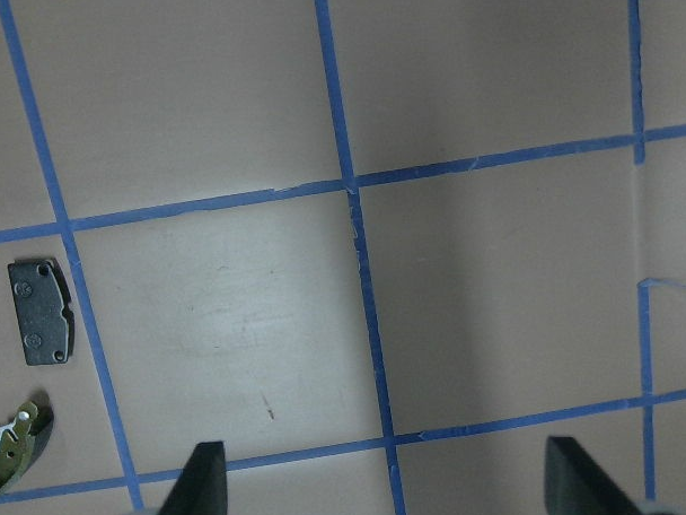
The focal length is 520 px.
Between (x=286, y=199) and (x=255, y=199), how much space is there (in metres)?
0.025

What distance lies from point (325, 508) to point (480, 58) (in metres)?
0.424

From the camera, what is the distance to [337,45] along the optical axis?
1.362 feet

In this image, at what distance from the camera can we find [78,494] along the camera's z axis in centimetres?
48.4

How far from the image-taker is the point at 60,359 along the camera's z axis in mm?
448

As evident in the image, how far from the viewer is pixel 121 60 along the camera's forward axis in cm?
41.2

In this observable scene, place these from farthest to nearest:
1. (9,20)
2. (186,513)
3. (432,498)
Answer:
(432,498), (9,20), (186,513)

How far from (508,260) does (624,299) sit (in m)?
0.113

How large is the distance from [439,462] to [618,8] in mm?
417

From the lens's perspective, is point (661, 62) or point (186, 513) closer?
point (186, 513)

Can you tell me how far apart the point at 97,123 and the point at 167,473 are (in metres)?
0.316

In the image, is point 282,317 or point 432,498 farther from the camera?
point 432,498

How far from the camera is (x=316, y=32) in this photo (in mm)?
412

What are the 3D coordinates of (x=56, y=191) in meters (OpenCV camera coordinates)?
(-0.235, -0.054, 0.429)

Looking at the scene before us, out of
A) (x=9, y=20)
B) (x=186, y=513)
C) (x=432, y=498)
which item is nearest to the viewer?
(x=186, y=513)

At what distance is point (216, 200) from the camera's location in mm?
435

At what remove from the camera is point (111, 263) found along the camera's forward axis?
443 millimetres

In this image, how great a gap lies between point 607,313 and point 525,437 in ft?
0.449

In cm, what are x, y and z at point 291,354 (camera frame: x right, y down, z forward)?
(-4.6, 8.6, 46.4)

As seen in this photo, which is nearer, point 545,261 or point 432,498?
point 545,261

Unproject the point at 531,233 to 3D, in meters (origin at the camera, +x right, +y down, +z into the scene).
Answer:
(0.162, -0.021, 0.450)

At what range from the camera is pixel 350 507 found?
1.626 feet

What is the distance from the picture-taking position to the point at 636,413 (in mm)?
487
